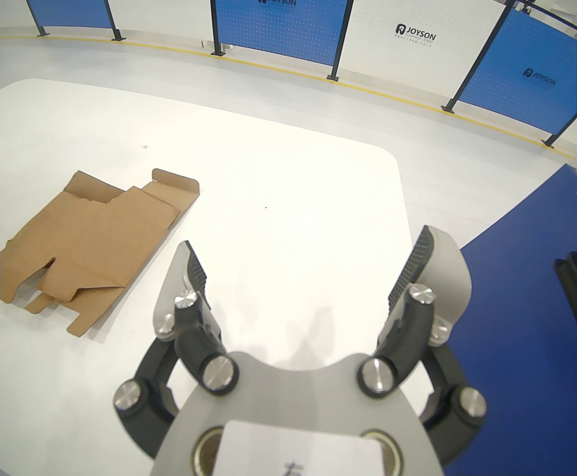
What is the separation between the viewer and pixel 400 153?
1.85m

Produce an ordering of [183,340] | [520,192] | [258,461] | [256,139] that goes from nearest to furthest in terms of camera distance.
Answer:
[258,461] < [183,340] < [256,139] < [520,192]

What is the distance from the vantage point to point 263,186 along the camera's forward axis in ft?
1.16

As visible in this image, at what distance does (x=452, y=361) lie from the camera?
0.251 ft

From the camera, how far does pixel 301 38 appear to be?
7.782 feet

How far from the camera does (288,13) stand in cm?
221.3

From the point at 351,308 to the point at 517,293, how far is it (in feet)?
0.76

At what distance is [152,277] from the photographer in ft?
0.78

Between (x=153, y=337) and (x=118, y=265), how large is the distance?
0.09m

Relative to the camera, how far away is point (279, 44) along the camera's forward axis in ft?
8.10

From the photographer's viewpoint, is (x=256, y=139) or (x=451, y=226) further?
(x=451, y=226)

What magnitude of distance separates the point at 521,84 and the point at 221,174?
336.8cm

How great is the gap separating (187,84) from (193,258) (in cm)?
271.0

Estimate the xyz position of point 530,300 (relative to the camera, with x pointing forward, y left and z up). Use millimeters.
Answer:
(256, -295, -90)

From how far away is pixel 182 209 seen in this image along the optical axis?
0.983ft

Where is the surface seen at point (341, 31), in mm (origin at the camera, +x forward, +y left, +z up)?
(2243, -491, 2147)

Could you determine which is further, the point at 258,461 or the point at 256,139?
the point at 256,139

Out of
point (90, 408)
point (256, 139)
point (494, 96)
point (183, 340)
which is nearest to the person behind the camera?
point (183, 340)

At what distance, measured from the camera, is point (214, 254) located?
26.9cm

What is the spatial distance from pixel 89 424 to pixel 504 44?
11.108 ft

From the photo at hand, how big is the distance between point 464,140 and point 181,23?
3.56 metres

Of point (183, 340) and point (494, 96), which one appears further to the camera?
point (494, 96)

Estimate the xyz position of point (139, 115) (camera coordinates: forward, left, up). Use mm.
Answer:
(424, 324, 236)
